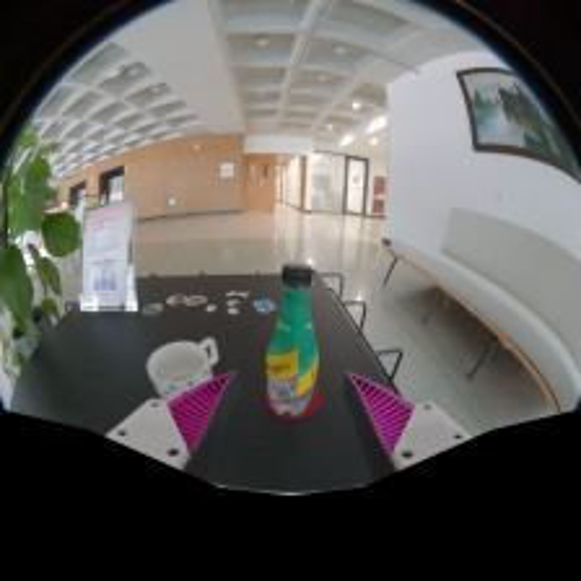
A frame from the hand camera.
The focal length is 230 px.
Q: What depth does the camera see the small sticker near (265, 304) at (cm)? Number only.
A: 60.0
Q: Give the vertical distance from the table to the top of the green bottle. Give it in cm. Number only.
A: 21.4
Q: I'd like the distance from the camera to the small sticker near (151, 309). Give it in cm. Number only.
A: 53.2
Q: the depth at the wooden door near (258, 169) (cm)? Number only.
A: 675.5
